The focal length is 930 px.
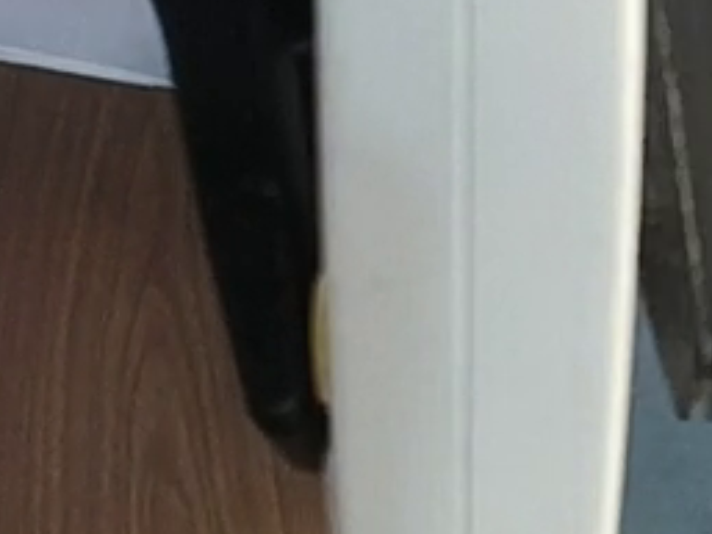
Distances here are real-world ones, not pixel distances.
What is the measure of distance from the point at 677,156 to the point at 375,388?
0.027 meters

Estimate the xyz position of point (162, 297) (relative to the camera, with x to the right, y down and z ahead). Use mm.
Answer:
(-111, 18, 527)

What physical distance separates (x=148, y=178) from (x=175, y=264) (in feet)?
0.255

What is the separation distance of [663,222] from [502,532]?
2.5 cm

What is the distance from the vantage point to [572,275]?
5.4cm

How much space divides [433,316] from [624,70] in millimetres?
19

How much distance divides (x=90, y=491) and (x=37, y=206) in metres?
0.194

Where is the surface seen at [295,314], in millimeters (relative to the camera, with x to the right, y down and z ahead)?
(-5, 4, 71)

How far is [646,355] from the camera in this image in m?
0.625

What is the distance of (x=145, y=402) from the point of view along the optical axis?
0.474m

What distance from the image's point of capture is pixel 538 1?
51 mm

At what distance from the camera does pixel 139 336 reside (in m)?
0.504

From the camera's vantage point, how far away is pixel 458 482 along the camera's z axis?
2.34 inches

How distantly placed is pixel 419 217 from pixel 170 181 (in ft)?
1.844

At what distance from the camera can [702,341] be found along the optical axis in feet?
0.209

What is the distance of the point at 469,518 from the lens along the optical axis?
0.060 m

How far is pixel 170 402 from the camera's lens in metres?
0.481

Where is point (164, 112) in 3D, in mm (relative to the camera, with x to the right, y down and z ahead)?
(-137, -108, 648)
